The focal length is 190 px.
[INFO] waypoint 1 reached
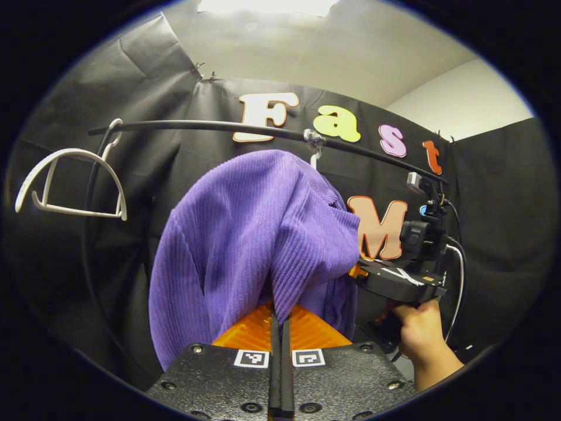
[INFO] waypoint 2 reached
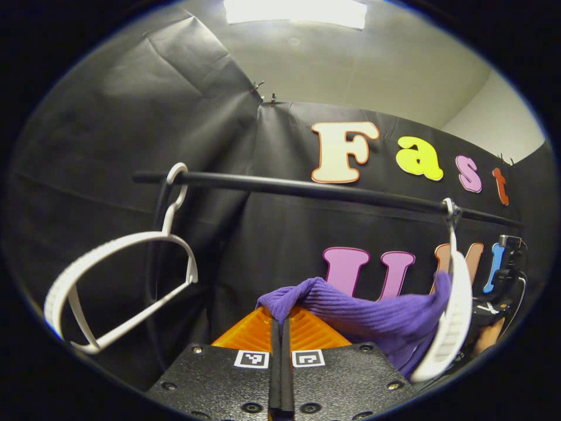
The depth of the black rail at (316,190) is 17.3 cm.
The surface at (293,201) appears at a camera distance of 57.9 cm.
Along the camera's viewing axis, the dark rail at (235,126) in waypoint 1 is 24.7 cm out.
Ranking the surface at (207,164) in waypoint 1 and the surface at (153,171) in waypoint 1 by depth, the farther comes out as the surface at (207,164) in waypoint 1.
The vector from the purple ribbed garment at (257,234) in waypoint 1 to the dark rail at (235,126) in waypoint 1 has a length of 21.4 cm.
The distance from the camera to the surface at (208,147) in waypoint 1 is 61.4 cm.
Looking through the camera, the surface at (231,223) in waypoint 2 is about 51.5 cm away.
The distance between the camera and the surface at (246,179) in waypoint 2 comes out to 17.3 cm.
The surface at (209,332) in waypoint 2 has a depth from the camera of 44.1 cm.
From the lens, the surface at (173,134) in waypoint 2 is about 32.1 cm away.
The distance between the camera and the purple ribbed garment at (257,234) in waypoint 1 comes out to 11.4 cm.
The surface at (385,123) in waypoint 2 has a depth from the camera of 65.1 cm.
